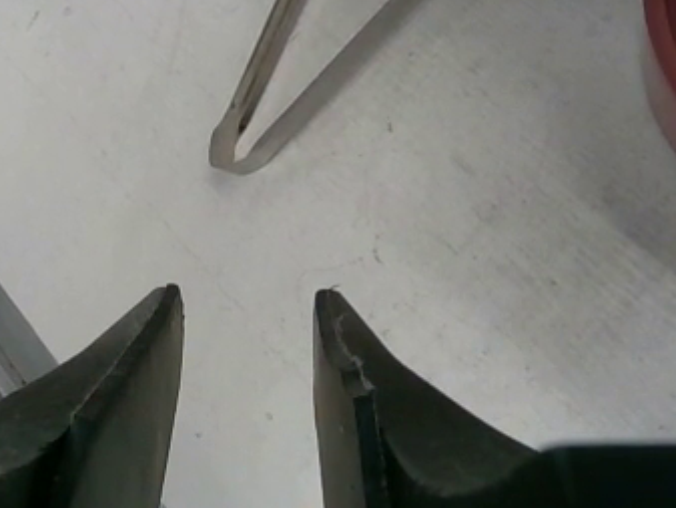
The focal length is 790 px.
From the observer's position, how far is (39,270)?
0.41m

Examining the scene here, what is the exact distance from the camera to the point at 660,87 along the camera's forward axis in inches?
10.45

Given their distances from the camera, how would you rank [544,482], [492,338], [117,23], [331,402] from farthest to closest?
[117,23]
[492,338]
[331,402]
[544,482]

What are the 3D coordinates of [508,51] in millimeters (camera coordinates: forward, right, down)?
(338, 72, -87)

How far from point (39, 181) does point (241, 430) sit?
0.18 meters

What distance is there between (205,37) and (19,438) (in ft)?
1.12

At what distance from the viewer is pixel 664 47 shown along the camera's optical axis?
25.3 cm

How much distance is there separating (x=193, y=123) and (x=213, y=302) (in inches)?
3.55

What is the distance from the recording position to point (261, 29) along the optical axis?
38.1cm

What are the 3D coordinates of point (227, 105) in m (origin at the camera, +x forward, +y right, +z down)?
(0.383, -0.055, -0.073)

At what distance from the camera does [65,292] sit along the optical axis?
40.4 centimetres

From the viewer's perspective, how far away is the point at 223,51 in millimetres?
387

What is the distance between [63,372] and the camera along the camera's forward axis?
0.330ft

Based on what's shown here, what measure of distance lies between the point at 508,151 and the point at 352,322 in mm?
226

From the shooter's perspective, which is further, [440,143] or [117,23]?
[117,23]

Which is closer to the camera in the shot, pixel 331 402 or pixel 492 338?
pixel 331 402

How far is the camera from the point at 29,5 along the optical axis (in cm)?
43.5

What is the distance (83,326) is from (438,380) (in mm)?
184

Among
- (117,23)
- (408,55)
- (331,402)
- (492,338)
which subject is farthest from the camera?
(117,23)

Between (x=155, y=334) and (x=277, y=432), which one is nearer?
(x=155, y=334)

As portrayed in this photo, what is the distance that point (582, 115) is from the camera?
0.33 m

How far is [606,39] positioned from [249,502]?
25.1cm

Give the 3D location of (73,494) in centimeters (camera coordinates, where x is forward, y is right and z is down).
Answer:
(7.2, -2.4, 2.2)
